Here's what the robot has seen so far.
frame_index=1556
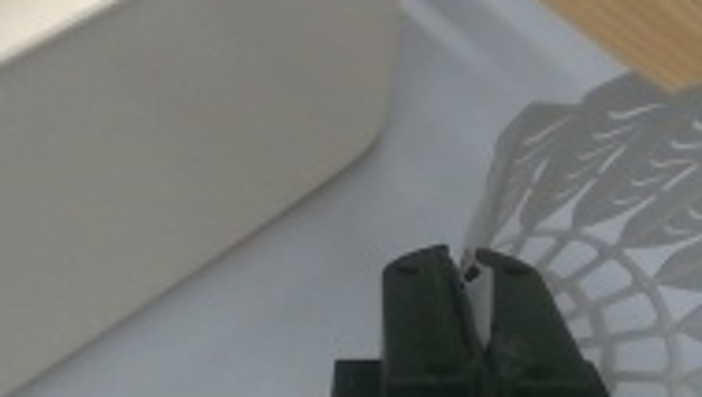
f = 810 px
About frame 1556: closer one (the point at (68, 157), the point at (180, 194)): The point at (68, 157).
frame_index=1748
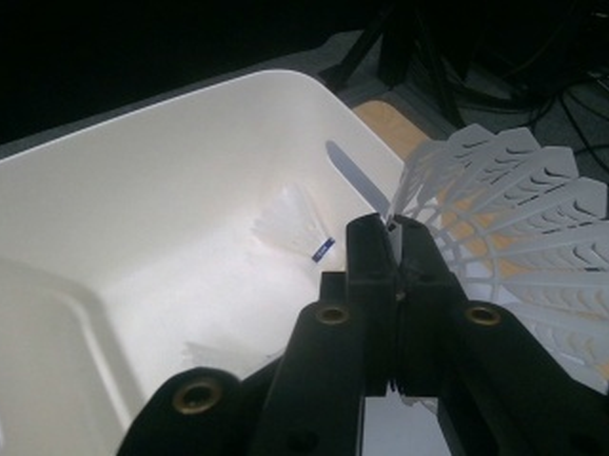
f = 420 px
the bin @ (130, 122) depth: 27.7 cm.
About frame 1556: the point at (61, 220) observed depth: 22.4 cm.
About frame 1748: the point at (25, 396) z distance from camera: 26.2 cm.
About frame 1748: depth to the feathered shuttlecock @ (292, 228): 35.9 cm.
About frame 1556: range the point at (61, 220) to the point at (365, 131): 12.9 cm.
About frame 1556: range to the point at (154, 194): 24.6 cm.
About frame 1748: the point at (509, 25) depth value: 123.5 cm.
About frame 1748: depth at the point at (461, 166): 15.6 cm.
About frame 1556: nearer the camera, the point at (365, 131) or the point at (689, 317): The point at (689, 317).
